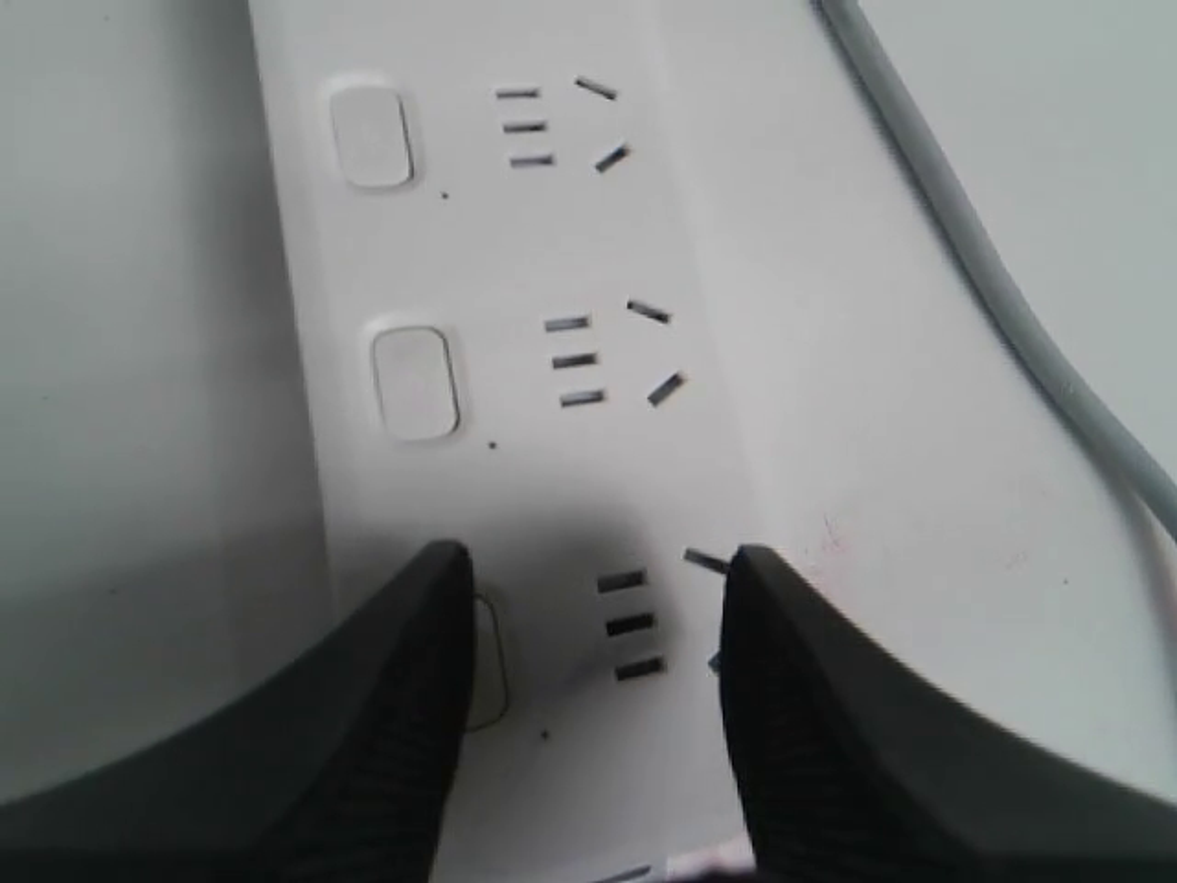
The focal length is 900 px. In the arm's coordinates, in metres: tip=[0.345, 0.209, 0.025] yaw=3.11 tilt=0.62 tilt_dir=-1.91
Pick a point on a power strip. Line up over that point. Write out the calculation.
Power strip: pixel (554, 462)
Spot straight below the gripper: (574, 652)
Error right in the picture ≈ -0.004 m
Error up in the picture ≈ 0.028 m
Picture right, in the arm's axes = (cos(yaw), sin(yaw)) = (cos(3.11), sin(3.11)) = (-1.000, 0.032)
Picture up, in the arm's axes = (-sin(yaw), cos(yaw)) = (-0.032, -1.000)
Move = error right × picture right + error up × picture up = -0.004 × (-1.000, 0.032) + 0.028 × (-0.032, -1.000) = (0.003, -0.028) m
New position = tip + move = (0.345, 0.209) + (0.003, -0.028) = (0.348, 0.181) m
Length of the move = √(0.003² + (-0.028)²) = 0.028 m
Lined up before the move (within 0.02 m)? 0.028 ≥ 0.02, so no
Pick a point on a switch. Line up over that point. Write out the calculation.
Switch: pixel (488, 668)
Spot straight below the gripper: (574, 652)
Error right in the picture ≈ -0.013 m
Error up in the picture ≈ -0.002 m
Picture right, in the arm's axes = (cos(yaw), sin(yaw)) = (cos(3.11), sin(3.11)) = (-1.000, 0.032)
Picture up, in the arm's axes = (-sin(yaw), cos(yaw)) = (-0.032, -1.000)
Move = error right × picture right + error up × picture up = -0.013 × (-1.000, 0.032) + (-0.002) × (-0.032, -1.000) = (0.013, 0.002) m
New position = tip + move = (0.345, 0.209) + (0.013, 0.002) = (0.358, 0.211) m
Length of the move = √(0.013² + 0.002²) = 0.013 m
Lined up before the move (within 0.02 m)? 0.013 < 0.02, so yes
